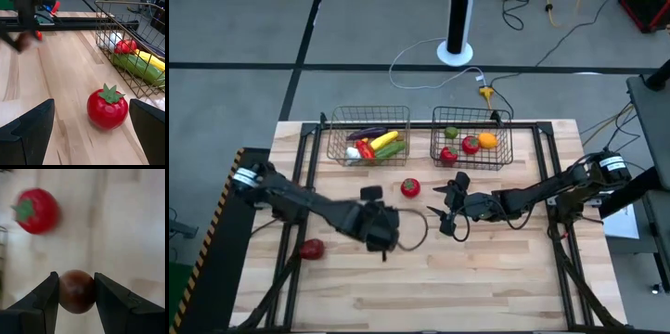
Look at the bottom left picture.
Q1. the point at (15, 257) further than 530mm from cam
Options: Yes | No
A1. No

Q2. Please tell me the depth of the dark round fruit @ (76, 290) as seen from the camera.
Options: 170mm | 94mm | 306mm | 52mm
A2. 94mm

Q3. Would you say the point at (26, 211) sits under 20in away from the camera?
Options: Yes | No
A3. Yes

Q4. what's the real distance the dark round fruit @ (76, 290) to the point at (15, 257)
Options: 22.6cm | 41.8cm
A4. 22.6cm

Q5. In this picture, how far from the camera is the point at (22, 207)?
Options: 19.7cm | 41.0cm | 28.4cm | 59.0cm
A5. 19.7cm

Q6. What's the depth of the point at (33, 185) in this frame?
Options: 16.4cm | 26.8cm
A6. 26.8cm

